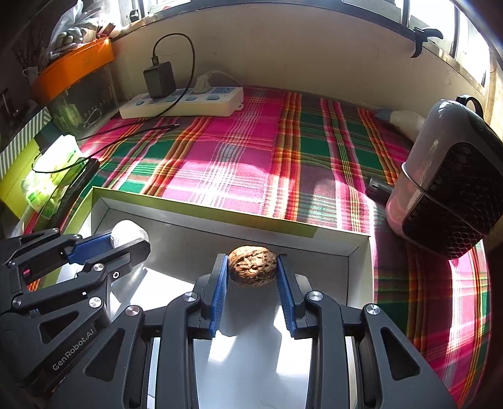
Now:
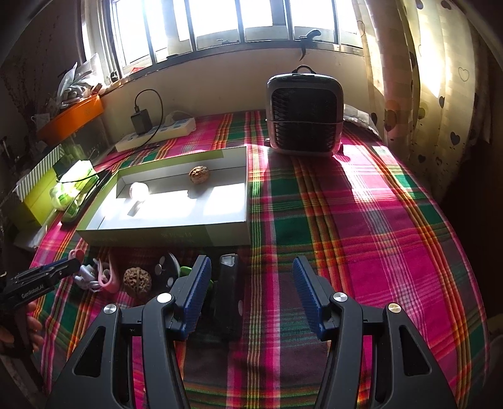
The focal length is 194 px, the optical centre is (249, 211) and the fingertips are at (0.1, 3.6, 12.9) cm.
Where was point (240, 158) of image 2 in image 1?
[346, 245]
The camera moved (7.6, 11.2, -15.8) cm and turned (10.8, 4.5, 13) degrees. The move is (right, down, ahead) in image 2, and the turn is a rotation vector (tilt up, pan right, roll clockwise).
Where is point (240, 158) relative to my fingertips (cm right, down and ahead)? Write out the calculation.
Same point in image 1: (346, 245)
Lens distortion: large, but it has little effect on this depth
With the camera's turn undone = (346, 245) rotated by (-10.8, -4.5, -13) degrees = (340, 260)
Parallax in y = 260 - 158 = 102 px
Pixels from centre = 260 - 211 = 49 px
Depth = (focal length · move down - pixels from centre · move ahead) / parallax = (194 · 11.2 - 49 · (-15.8)) / 102 = (2172.8 - (-774.2)) / 102 = 2947 / 102 = 28.9 cm
Right of the camera = (x - centre x) · depth / focal length = (240 - 249) · 28.9 / 194 = -1.3 cm
Down from the camera = (y - centre y) · depth / focal length = (158 - 211) · 28.9 / 194 = -7.9 cm
Offset = (right, down, depth) - fingertips = (-1.3, -7.9, 28.9) - (0.1, 3.6, 12.9) = (-1.4, -11.5, 16.0) cm
Between the fingers? no
